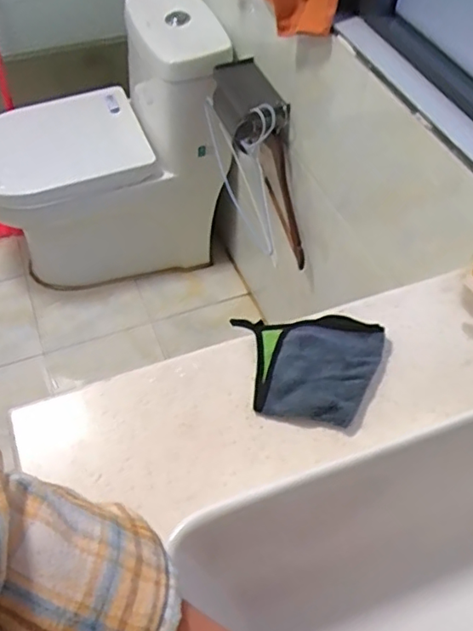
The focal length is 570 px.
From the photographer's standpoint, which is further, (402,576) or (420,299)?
(420,299)

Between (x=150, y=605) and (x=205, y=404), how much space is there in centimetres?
29.7

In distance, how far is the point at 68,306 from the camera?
1.54 meters

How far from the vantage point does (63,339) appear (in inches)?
59.61

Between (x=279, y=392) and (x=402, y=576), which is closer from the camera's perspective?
(x=402, y=576)

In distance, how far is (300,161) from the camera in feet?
3.83

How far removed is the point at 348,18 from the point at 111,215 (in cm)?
76.8

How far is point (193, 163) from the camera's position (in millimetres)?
1406

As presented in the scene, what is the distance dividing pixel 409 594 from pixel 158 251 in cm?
128.9

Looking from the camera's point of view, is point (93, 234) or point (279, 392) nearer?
point (279, 392)

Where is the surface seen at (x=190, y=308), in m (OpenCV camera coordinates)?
(-0.130, -0.020, 1.598)

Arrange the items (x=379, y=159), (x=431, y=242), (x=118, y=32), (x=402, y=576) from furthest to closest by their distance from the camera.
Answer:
(x=118, y=32), (x=379, y=159), (x=431, y=242), (x=402, y=576)

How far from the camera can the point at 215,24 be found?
55.34 inches

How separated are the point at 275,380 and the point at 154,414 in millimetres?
129

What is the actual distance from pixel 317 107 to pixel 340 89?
0.08 m

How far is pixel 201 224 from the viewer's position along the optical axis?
159.1 cm

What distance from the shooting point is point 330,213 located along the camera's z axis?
1.13 meters

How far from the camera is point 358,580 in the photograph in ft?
1.55

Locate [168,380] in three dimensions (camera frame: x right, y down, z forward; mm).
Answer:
(-73, 69, 603)

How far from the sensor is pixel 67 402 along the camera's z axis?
58.1 cm

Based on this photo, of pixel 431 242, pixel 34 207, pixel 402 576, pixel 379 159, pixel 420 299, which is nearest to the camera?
pixel 402 576

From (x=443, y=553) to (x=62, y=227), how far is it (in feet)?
3.96

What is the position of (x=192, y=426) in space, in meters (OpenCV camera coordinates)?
(-0.044, 0.111, 0.573)
